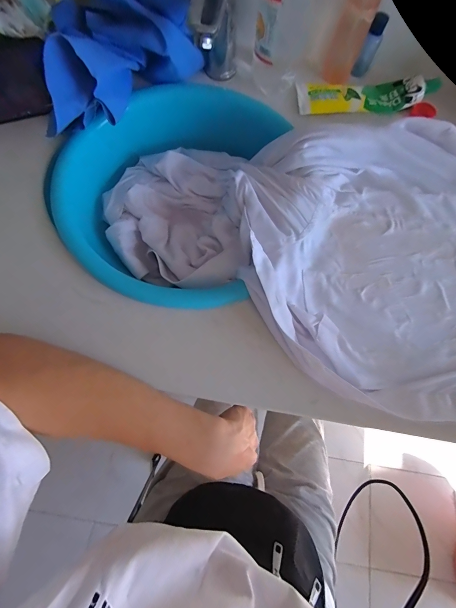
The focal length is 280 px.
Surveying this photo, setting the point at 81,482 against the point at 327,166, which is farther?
the point at 81,482

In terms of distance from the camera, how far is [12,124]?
0.393 metres

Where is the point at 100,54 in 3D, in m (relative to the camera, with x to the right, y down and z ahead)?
(-0.150, -0.294, 0.332)

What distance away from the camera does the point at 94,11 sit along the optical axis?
1.158 feet

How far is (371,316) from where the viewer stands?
0.333 meters

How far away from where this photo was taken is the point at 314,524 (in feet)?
1.615

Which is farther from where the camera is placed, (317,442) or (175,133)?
(317,442)

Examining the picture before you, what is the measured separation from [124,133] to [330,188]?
1.020 ft

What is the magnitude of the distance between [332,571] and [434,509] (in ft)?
2.800

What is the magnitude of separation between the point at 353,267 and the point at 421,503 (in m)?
1.169

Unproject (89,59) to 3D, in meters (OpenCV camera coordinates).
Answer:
(-0.155, -0.274, 0.315)

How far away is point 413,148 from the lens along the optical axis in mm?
377

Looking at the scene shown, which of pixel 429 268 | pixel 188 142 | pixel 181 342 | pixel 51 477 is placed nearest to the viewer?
pixel 181 342

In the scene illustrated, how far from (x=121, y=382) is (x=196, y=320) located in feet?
0.335

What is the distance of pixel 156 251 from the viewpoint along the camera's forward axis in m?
0.381

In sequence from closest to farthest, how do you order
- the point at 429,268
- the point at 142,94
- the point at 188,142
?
the point at 429,268 → the point at 142,94 → the point at 188,142

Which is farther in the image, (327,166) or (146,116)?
(146,116)

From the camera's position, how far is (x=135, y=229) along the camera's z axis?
39.4 centimetres

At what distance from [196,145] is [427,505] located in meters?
1.388

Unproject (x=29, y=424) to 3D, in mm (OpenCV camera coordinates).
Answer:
(-170, 103, 240)

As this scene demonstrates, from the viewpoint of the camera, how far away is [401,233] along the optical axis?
14.51 inches

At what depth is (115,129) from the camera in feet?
1.349

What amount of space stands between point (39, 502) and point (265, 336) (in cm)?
105.6
